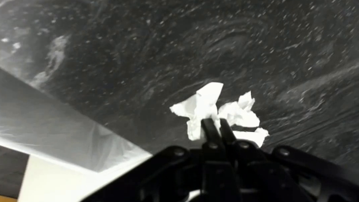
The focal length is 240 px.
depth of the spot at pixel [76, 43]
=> approximately 0.19 m
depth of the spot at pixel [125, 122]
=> approximately 0.27 m
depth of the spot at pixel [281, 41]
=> approximately 0.22 m
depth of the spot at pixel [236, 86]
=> approximately 0.26 m
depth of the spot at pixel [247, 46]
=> approximately 0.22 m
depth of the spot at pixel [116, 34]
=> approximately 0.19 m
